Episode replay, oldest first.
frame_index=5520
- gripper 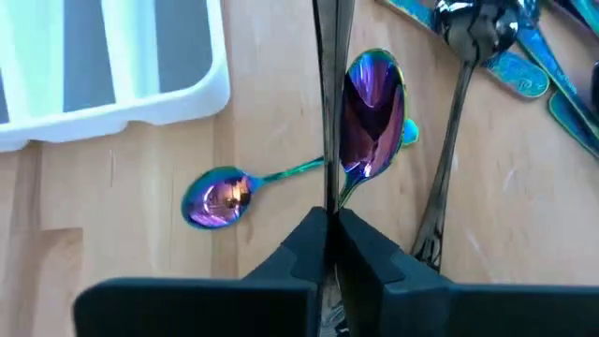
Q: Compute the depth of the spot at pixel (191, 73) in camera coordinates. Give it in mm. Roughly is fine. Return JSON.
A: {"value_mm": 177}
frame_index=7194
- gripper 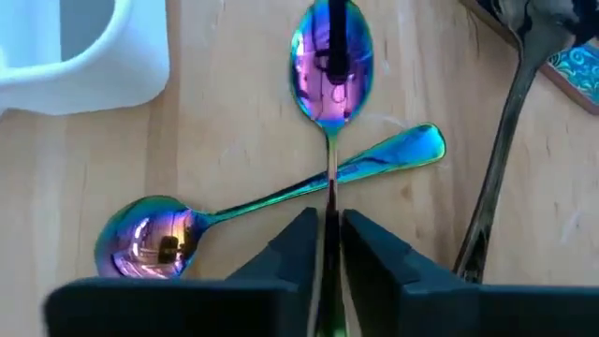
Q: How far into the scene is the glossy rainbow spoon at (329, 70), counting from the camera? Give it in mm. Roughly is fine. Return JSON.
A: {"value_mm": 111}
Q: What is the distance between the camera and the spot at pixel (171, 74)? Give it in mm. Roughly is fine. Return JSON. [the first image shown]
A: {"value_mm": 178}
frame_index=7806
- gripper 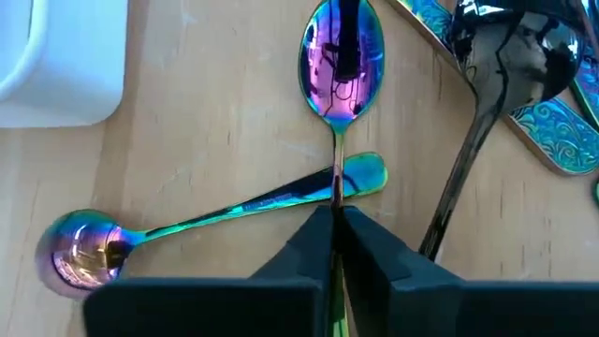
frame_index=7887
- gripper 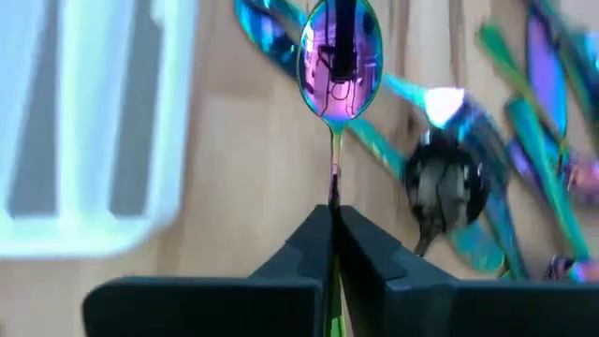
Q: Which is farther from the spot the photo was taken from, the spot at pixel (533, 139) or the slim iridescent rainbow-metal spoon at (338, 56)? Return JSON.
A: {"value": "spot at pixel (533, 139)"}
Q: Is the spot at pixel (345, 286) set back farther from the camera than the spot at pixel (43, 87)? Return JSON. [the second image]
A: {"value": true}
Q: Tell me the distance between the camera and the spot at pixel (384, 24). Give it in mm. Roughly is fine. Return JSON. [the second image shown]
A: {"value_mm": 122}
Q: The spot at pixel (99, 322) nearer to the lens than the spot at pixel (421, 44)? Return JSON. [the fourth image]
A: {"value": true}
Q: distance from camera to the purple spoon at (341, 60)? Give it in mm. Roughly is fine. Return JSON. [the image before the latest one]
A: {"value_mm": 105}
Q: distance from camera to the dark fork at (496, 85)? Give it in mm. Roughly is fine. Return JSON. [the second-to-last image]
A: {"value_mm": 98}
